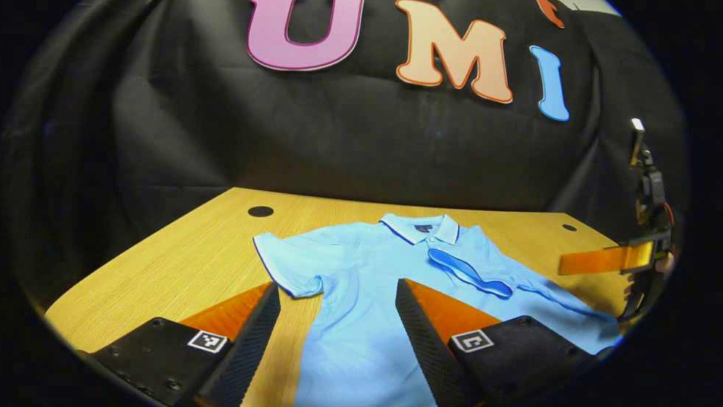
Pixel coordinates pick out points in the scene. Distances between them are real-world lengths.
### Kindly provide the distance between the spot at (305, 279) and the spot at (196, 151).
19.5 inches

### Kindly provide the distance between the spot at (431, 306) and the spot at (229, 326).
3.9 inches

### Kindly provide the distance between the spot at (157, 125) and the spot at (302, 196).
19.7 inches

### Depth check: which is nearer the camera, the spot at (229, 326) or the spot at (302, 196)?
the spot at (229, 326)

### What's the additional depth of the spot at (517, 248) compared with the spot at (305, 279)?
5.3 inches

